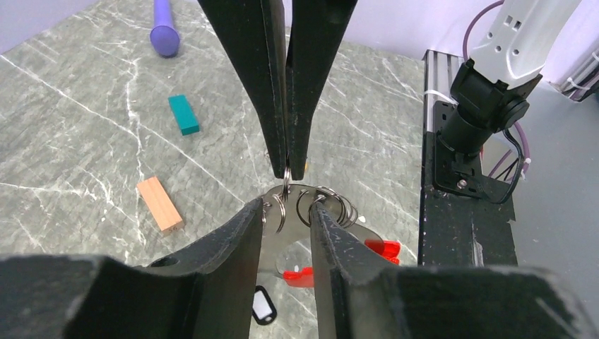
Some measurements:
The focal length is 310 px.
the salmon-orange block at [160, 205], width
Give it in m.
approx. 0.025m
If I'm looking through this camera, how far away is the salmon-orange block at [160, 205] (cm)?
approx. 34.9cm
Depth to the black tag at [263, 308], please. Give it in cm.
approx. 30.5cm
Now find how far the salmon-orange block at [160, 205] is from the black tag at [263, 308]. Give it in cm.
approx. 16.4cm
